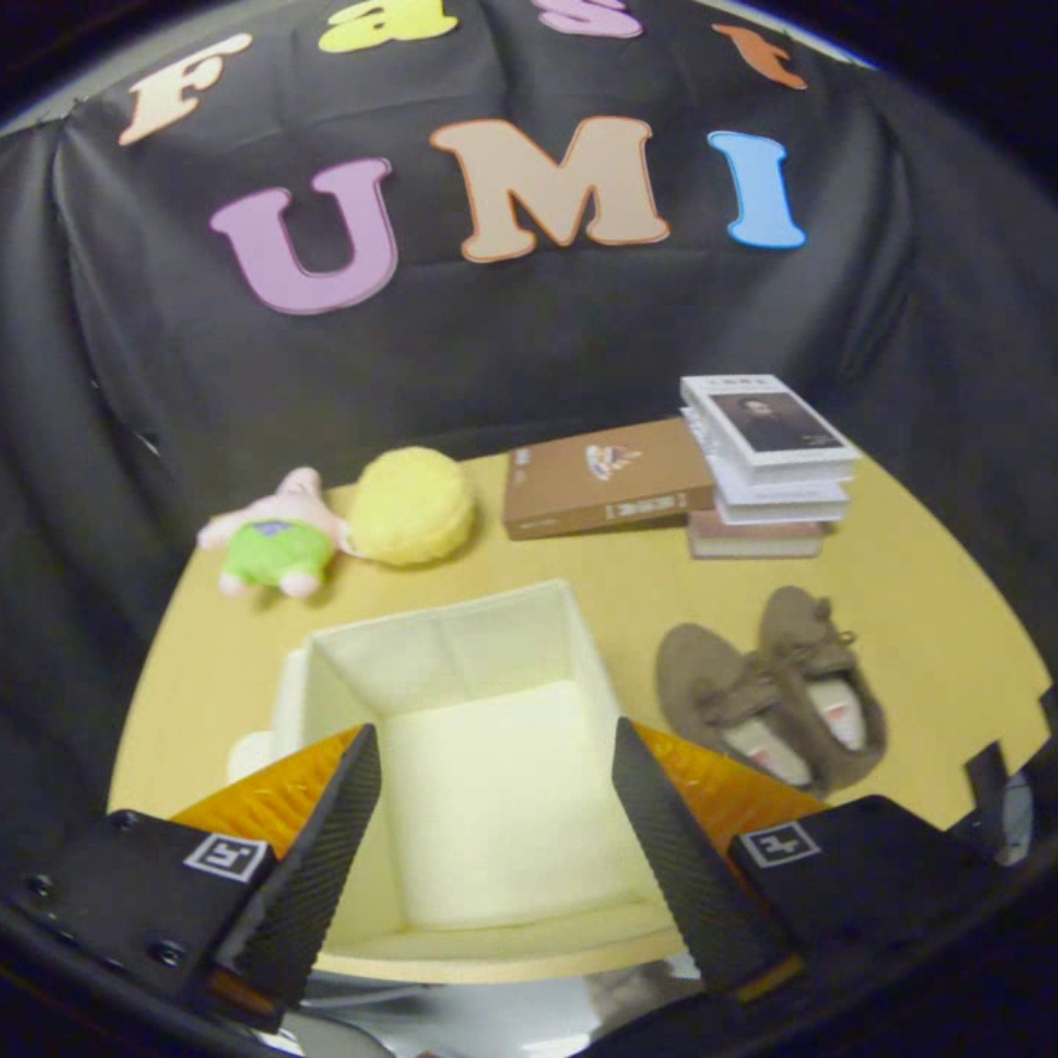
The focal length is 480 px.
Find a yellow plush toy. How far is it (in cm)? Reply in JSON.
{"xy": [412, 509], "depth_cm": 56.7}
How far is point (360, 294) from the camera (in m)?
0.664
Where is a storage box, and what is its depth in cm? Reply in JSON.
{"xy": [497, 886], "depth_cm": 29.2}
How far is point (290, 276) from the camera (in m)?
0.613
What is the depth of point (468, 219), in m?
0.590
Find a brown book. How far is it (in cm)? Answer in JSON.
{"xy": [622, 475], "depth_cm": 59.4}
